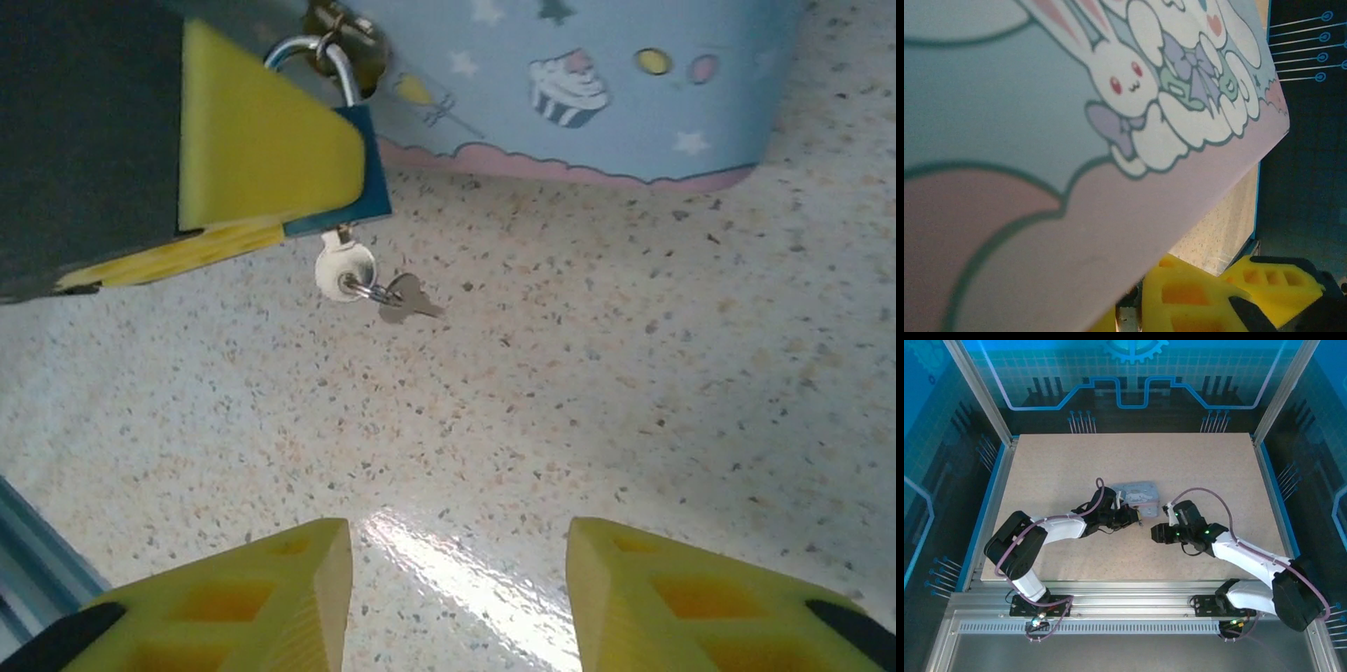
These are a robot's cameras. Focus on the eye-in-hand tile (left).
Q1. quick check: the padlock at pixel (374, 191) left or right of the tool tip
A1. Left

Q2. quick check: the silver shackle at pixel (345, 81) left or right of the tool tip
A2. Left

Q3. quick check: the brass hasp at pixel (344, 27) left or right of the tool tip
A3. Left

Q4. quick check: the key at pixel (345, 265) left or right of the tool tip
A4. Left

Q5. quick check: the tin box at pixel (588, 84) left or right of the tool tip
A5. Right

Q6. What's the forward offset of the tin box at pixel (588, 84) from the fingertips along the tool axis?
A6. Approx. 52 mm

